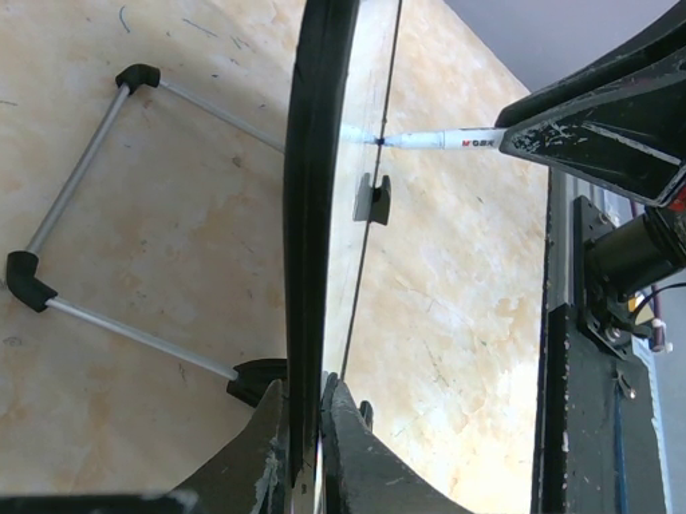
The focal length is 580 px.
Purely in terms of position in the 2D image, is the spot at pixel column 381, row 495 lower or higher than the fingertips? lower
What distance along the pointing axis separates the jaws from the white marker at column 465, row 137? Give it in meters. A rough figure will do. 0.16 meters
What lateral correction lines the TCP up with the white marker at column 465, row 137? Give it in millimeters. 75 millimeters to the right
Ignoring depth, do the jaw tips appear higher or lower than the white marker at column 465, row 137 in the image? lower
